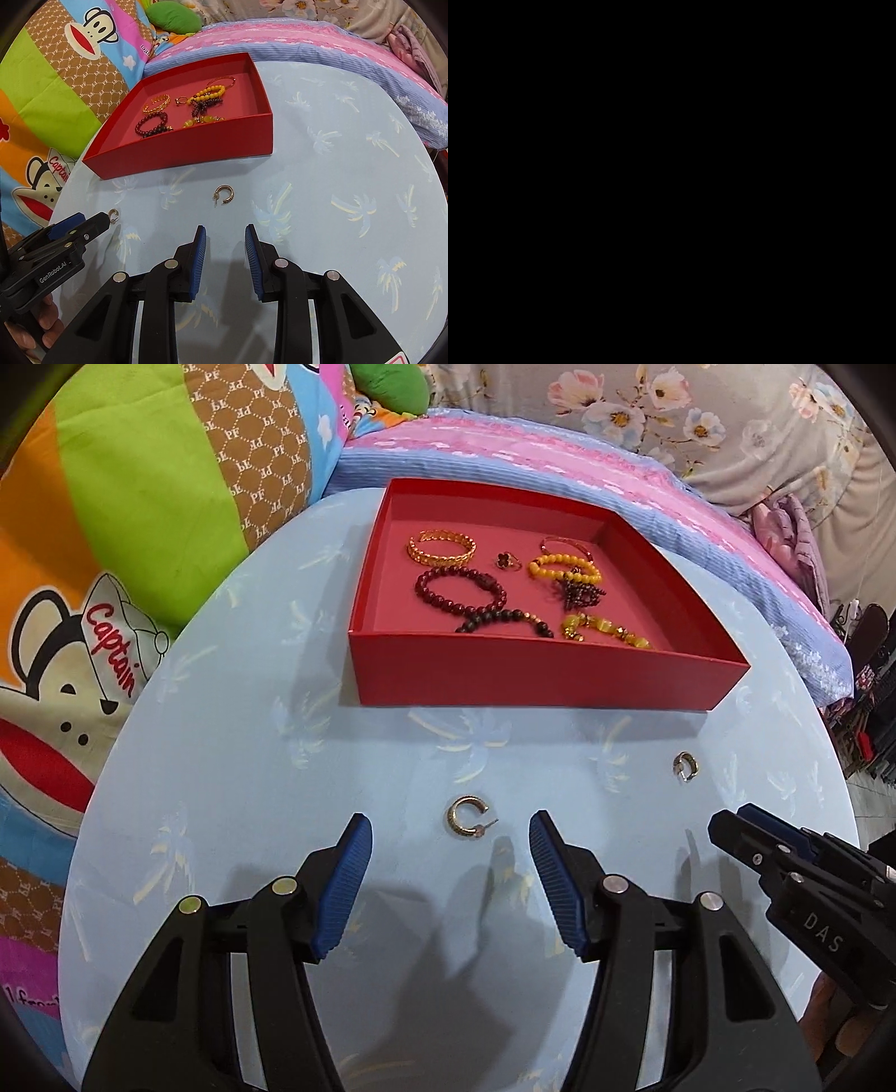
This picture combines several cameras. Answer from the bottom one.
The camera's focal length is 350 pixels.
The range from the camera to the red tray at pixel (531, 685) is 166 mm.
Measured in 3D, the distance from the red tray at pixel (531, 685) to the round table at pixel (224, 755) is 159 mm.
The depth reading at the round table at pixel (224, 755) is 147 mm.
